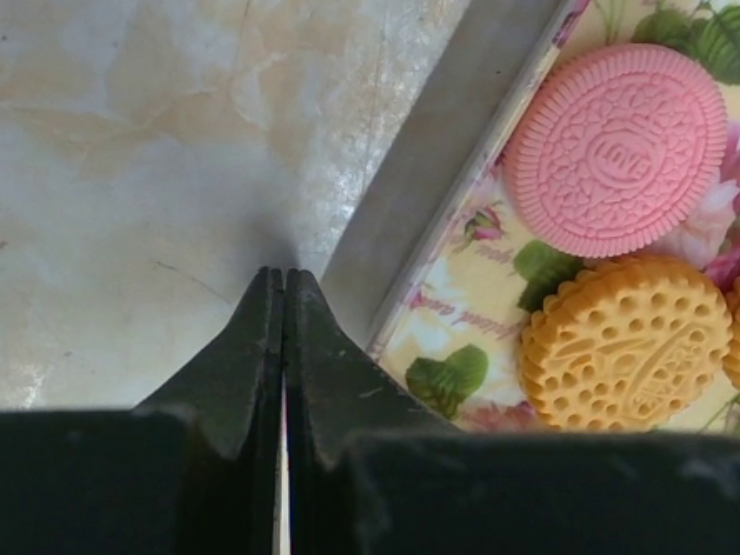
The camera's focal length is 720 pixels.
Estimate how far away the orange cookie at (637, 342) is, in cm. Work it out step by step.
Physical span ≈ 4.8 cm
Endpoints: (520, 342), (729, 342)
Span in pixels = 729 - 520 = 209 px
Distance from the camera = focal length × physical span / span in pixels = 720 × 4.8 / 209 = 16.5 cm
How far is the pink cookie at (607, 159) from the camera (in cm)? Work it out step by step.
Physical span ≈ 4.3 cm
Endpoints: (546, 241), (687, 56)
Span in pixels = √((687 - 546)² + (241 - 56)²) = 233 px
Distance from the camera = focal length × physical span / span in pixels = 720 × 4.3 / 233 = 13.3 cm
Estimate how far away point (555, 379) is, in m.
0.158
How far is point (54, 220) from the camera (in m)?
0.138
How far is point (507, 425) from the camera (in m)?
0.174
